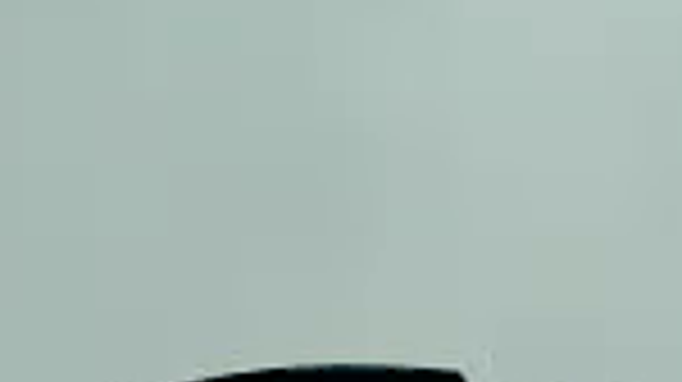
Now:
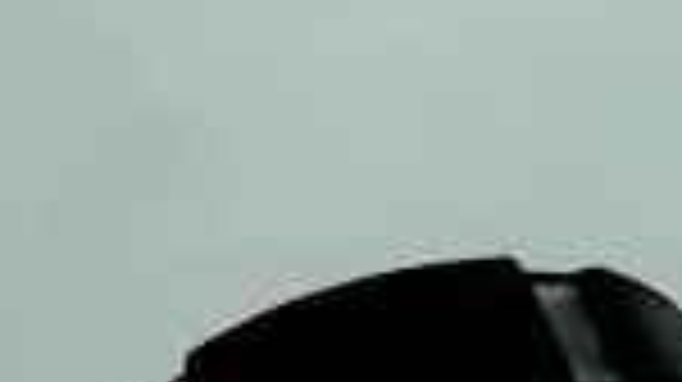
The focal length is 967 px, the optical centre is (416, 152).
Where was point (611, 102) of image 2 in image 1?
out of view
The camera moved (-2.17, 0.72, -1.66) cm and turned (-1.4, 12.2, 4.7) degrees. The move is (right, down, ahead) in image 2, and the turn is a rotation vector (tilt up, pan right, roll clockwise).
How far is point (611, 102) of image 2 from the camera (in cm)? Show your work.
Match in image 1: out of view, so can't triangulate
Estimated depth ≈ 28.6 cm
